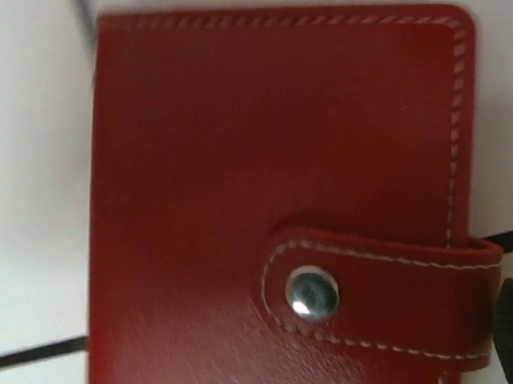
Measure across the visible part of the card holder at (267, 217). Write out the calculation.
Actual size ≈ 7.5 cm
Opposite edges: (91, 217), (468, 217)
Size in the image = 468 - 91 = 377 px
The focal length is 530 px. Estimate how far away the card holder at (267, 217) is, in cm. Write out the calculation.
Distance from the camera = focal length * actual size / size in the image = 530 * 7.5 / 377 = 10.5 cm
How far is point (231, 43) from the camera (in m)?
0.104
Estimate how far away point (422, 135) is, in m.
0.093
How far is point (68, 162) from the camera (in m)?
0.136
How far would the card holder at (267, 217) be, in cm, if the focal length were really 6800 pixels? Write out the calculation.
Distance from the camera = focal length * actual size / size in the image = 6800 * 7.5 / 377 = 135.3 cm
